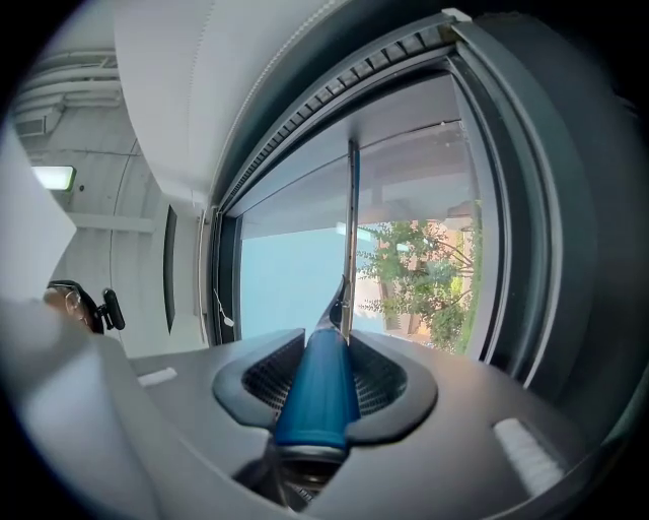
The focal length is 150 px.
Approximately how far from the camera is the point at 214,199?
0.477 m

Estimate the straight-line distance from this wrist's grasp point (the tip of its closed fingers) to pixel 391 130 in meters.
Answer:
0.197

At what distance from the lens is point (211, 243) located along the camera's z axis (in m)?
0.514

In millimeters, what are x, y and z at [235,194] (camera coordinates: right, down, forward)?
(-241, -159, 346)

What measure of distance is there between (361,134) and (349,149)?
0.077ft

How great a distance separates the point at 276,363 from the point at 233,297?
673 millimetres

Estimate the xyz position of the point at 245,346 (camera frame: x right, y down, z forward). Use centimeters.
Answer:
(-4.2, 4.6, 6.6)

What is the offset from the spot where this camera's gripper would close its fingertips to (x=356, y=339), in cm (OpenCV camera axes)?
(2.3, -0.3, -2.1)

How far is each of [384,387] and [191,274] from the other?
1.383 meters

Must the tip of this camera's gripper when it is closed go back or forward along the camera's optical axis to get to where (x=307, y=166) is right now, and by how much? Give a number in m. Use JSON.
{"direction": "forward", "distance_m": 0.105}

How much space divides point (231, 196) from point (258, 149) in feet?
0.760

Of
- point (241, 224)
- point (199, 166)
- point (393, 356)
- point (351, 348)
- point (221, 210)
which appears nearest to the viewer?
point (393, 356)

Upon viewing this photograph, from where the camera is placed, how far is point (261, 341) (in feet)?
0.243

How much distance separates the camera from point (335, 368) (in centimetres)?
7.4

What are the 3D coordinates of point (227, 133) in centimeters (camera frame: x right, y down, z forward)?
(-18.6, -22.4, 20.6)

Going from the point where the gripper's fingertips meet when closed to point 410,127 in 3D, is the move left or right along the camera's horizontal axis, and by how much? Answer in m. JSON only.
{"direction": "right", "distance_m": 0.087}

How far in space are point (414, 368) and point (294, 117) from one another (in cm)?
22.4

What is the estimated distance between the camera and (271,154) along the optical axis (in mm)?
194

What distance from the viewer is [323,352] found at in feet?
0.281

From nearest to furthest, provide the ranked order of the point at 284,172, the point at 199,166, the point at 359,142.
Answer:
the point at 359,142 < the point at 284,172 < the point at 199,166

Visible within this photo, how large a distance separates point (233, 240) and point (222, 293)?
0.735 ft

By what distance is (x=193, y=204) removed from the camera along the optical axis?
613mm

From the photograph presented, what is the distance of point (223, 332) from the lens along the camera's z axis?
535mm

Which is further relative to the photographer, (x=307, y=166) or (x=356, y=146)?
(x=307, y=166)

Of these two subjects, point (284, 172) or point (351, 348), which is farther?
point (284, 172)

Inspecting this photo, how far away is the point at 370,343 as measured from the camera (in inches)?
3.00

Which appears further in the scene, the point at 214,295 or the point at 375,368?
the point at 214,295
